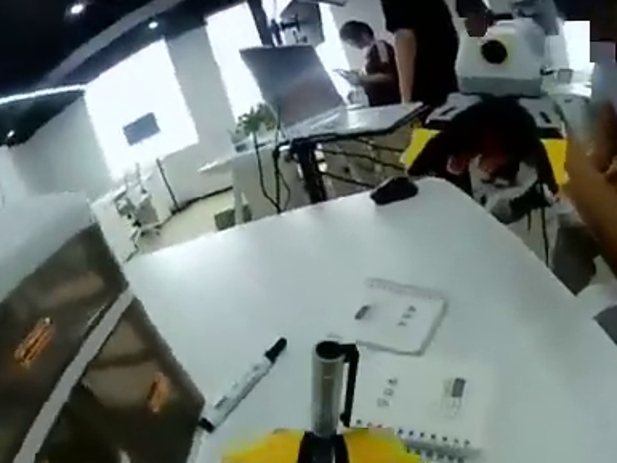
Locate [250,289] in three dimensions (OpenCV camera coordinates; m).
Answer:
(-0.083, 0.081, 0.475)

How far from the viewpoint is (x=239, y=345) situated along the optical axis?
1.200 ft

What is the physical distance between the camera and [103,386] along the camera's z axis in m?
0.175

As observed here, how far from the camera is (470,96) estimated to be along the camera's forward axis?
0.254 metres

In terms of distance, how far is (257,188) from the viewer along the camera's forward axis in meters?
2.226

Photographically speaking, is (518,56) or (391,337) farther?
(391,337)

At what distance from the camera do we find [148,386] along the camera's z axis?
221 mm

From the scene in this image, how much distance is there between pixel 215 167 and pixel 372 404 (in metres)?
2.079

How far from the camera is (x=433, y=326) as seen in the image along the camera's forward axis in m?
0.297

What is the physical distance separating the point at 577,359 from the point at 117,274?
37.9 cm

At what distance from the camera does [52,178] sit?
4.227 metres

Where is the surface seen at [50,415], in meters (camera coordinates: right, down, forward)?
(-0.144, 0.094, 0.124)

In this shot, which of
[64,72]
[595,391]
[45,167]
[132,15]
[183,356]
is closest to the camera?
[595,391]

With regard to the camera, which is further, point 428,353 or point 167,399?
point 428,353

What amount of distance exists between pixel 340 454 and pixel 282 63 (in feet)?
2.783

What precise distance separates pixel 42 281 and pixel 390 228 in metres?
0.468

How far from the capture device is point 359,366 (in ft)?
0.904

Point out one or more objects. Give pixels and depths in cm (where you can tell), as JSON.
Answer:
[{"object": "spiral-bound notebook", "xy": [422, 399], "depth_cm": 22.0}, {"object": "white-bodied marker", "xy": [239, 385], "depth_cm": 29.3}, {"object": "slim pen", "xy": [327, 399]}]
